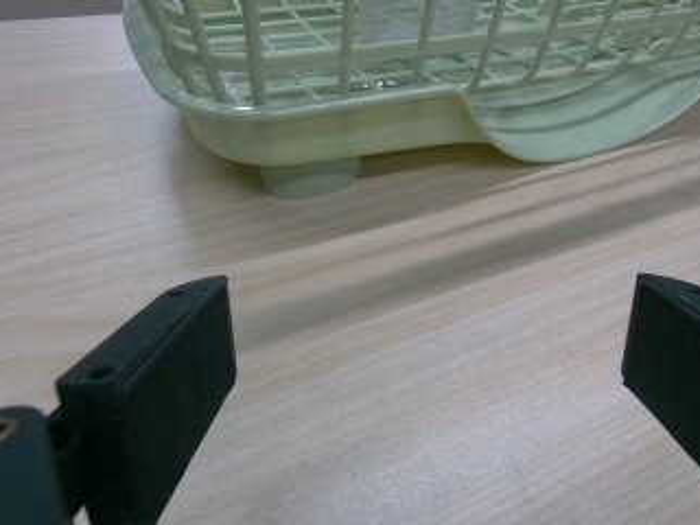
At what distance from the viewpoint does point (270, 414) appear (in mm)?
134

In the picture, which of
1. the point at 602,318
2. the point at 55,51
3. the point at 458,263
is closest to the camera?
the point at 602,318

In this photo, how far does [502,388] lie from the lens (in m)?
0.138

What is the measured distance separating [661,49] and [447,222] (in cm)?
16.5

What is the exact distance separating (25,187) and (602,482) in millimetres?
245

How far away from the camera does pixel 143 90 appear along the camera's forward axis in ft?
0.956

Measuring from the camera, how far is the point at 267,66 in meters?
0.155

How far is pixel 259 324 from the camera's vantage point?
0.158m

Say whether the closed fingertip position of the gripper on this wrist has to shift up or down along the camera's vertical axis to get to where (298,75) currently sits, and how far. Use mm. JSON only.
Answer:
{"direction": "up", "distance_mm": 74}

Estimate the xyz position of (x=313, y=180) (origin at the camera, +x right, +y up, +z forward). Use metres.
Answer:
(-0.015, 0.035, 0.204)

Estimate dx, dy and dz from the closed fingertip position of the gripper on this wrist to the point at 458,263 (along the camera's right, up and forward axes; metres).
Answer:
(0.022, 0.007, 0.066)

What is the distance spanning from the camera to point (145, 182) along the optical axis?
0.219 metres

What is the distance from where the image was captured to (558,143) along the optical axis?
0.783ft

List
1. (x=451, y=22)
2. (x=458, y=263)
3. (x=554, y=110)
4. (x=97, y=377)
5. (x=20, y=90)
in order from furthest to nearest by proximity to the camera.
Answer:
(x=20, y=90) → (x=554, y=110) → (x=451, y=22) → (x=458, y=263) → (x=97, y=377)

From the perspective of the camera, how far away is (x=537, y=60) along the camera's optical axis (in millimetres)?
197

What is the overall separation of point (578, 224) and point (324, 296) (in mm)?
114

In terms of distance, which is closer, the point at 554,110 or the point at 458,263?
the point at 458,263

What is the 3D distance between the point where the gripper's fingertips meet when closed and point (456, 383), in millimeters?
42

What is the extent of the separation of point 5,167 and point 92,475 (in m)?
0.215

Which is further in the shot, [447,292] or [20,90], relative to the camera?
[20,90]

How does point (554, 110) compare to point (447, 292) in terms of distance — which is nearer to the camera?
point (447, 292)

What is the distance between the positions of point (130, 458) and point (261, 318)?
94 millimetres

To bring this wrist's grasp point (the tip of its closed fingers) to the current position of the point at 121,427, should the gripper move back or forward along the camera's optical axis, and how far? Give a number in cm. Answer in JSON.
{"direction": "back", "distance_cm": 4.8}

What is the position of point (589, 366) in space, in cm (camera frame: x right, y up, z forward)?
(7.6, -3.3, 14.3)

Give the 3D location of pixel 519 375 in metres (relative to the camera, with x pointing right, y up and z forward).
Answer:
(0.052, -0.035, 0.142)

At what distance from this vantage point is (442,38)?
0.558 ft

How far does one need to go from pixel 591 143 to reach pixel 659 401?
19.4cm
